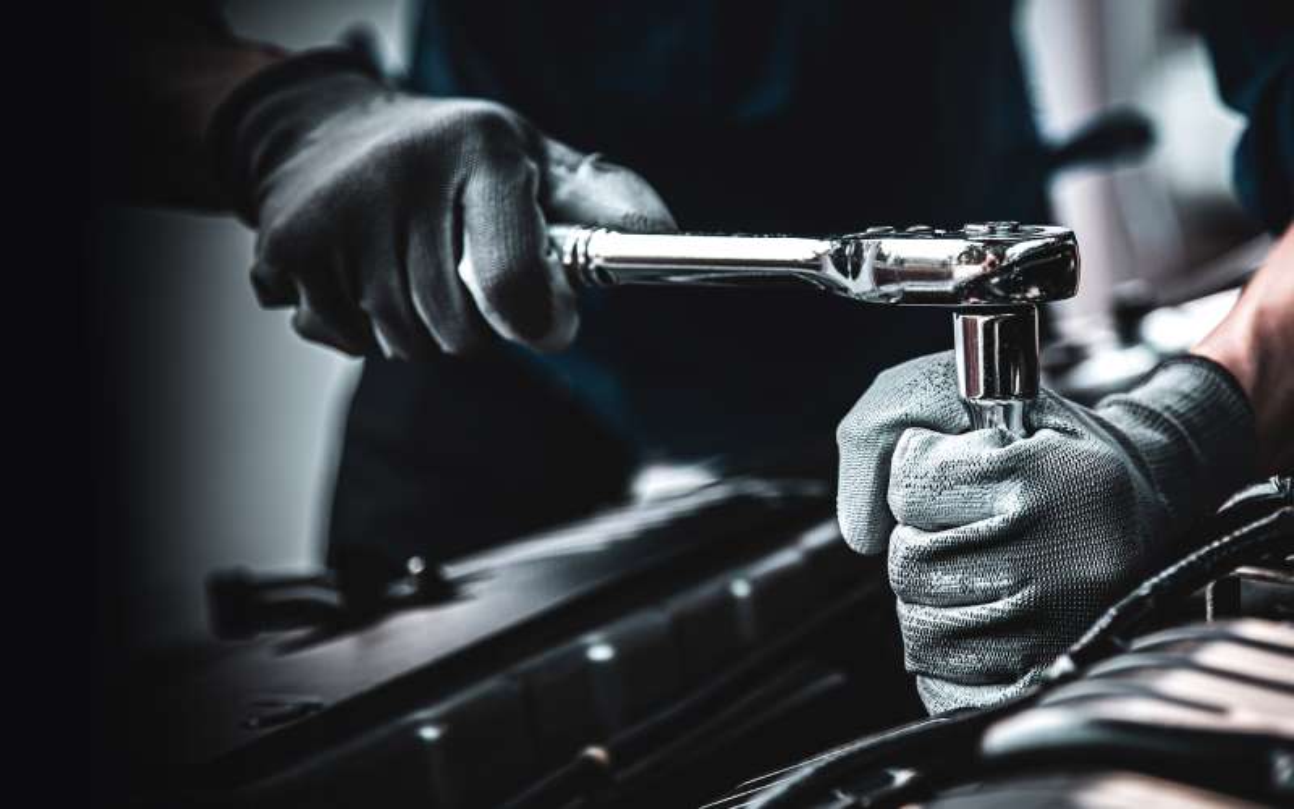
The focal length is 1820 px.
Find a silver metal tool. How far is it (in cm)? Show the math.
Pixel: (874, 275)
Edges: (549, 232), (1073, 295)
Apparent span = sqrt((1073 - 549)^2 + (295 - 232)^2) = 528 px
Actual span ≈ 15.0 cm
Distance = focal length * actual span / apparent span = 1820 * 15.0 / 528 = 51.7 cm
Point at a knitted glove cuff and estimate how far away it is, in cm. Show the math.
Pixel: (279, 117)
Edges: (214, 175), (356, 50)
Apparent span = sqrt((356 - 214)^2 + (175 - 50)^2) = 189 px
Actual span ≈ 7.5 cm
Distance = focal length * actual span / apparent span = 1820 * 7.5 / 189 = 72.2 cm
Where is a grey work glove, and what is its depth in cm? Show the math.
Pixel: (410, 209)
Edges: (215, 154), (672, 228)
Apparent span = sqrt((672 - 215)^2 + (228 - 154)^2) = 463 px
Actual span ≈ 16.8 cm
Distance = focal length * actual span / apparent span = 1820 * 16.8 / 463 = 66.0 cm
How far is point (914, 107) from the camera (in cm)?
96.0
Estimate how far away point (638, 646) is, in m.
0.640
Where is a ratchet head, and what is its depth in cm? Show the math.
Pixel: (958, 264)
Edges: (822, 267), (1078, 264)
Apparent span = sqrt((1078 - 822)^2 + (267 - 264)^2) = 256 px
Actual span ≈ 7.1 cm
Distance = focal length * actual span / apparent span = 1820 * 7.1 / 256 = 50.5 cm
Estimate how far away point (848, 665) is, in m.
0.653
